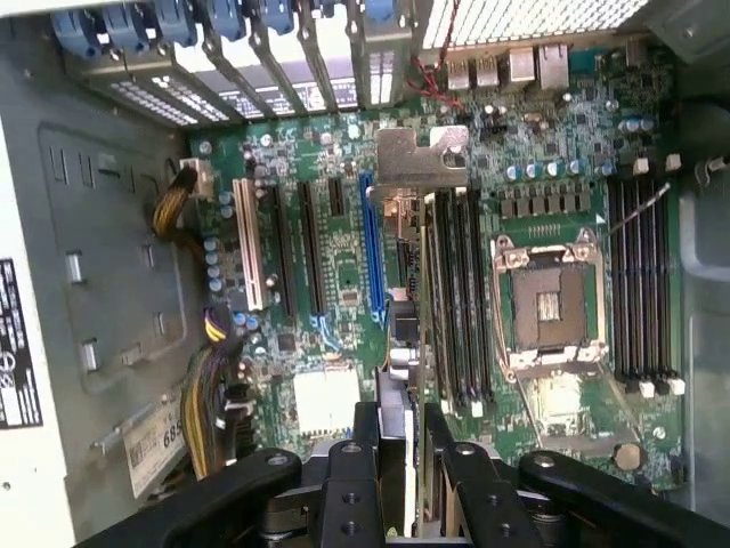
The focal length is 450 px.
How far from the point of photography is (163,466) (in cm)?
24.7

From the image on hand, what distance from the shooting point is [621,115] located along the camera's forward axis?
292mm

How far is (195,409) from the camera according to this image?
0.235 m

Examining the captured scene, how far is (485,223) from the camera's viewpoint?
0.301m

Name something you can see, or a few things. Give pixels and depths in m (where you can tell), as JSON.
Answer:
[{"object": "empty CPU socket", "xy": [551, 304], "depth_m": 0.305}, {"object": "gpu", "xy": [419, 285]}, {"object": "green motherboard", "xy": [342, 274], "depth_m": 0.308}]

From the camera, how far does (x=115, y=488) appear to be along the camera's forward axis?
20.3cm

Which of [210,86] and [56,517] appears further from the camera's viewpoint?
[210,86]

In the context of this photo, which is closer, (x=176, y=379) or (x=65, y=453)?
(x=65, y=453)

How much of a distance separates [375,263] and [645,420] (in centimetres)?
22.1

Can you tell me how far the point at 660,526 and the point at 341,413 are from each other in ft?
0.824

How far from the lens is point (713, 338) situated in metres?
0.281

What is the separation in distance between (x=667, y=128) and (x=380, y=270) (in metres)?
0.211

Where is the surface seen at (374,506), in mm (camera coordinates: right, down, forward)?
(2, 42, 82)

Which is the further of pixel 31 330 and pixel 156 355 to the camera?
pixel 156 355

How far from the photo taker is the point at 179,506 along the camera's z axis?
0.082 metres

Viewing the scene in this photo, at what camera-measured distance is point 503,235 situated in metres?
0.302

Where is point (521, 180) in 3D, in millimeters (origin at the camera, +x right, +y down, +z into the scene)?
(105, -65, 297)

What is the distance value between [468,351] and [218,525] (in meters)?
0.242
